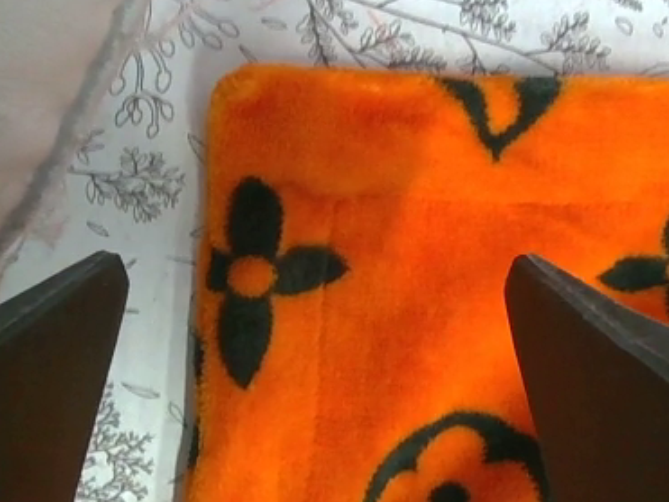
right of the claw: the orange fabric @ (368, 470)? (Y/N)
Y.
